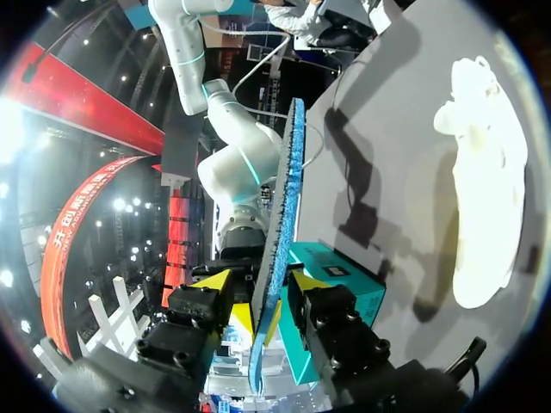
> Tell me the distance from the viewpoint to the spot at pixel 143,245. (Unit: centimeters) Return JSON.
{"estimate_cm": 465.0}
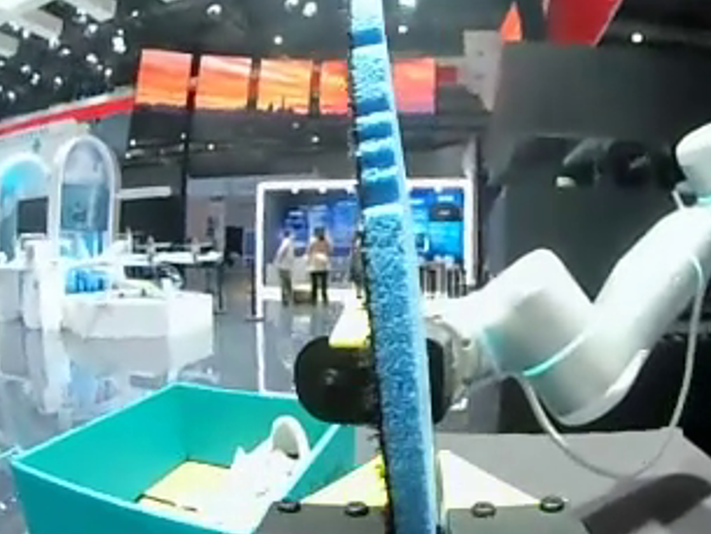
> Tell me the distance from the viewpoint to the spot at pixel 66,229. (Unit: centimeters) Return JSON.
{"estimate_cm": 506.6}
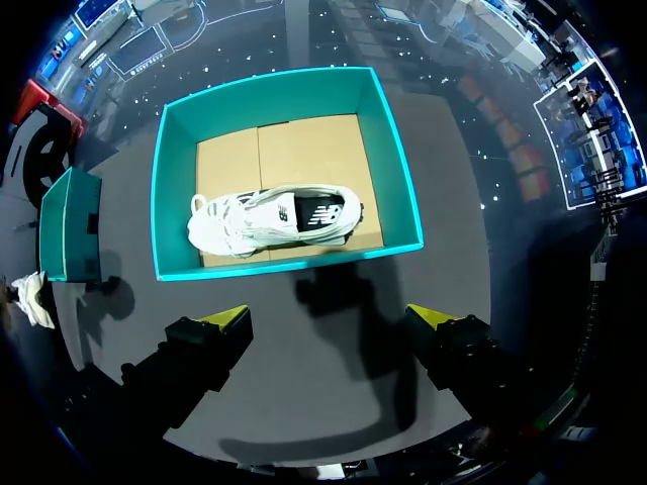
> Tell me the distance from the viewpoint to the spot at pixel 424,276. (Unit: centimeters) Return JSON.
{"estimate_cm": 39.6}
